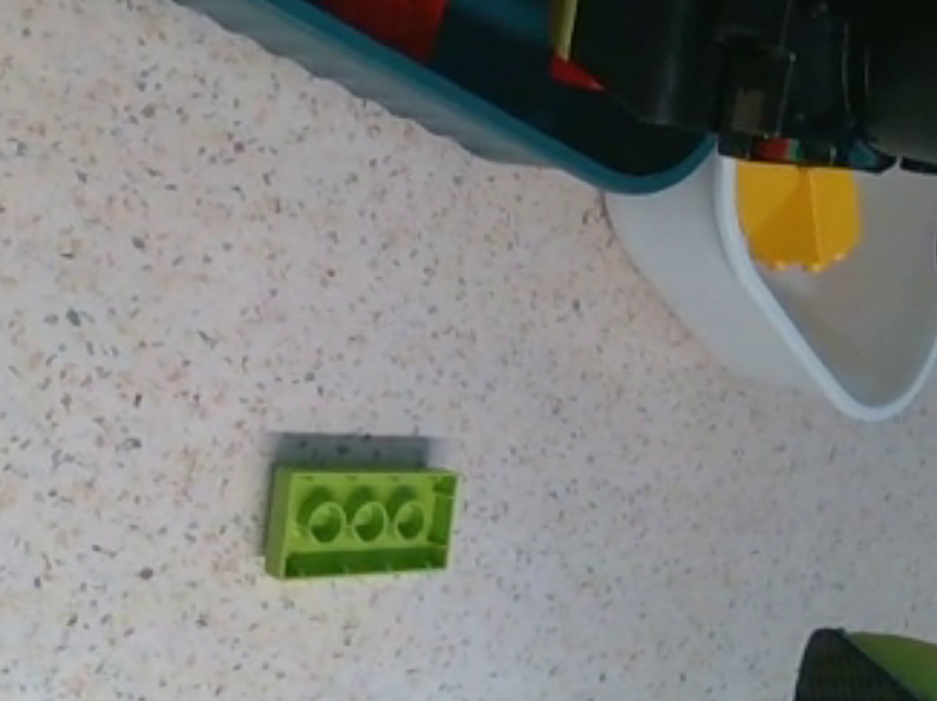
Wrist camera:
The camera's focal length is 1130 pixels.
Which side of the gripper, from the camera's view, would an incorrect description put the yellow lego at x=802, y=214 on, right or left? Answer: left
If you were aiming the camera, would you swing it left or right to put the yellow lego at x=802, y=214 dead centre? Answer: right
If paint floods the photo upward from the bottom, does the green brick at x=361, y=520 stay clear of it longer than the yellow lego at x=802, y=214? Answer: no
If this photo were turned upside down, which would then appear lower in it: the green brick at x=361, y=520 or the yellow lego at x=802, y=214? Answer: the yellow lego
